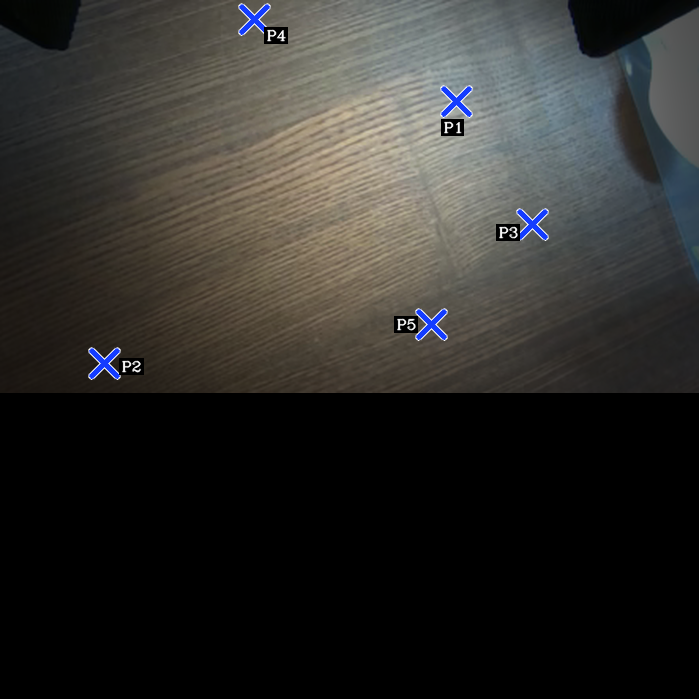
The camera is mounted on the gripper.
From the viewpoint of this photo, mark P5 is 0.256 metres away.
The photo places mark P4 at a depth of 0.243 metres.
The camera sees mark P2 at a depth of 0.228 metres.
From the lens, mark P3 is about 0.267 metres away.
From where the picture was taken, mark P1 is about 0.260 metres away.
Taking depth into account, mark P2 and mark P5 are 0.157 metres apart.
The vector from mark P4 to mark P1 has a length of 0.106 metres.
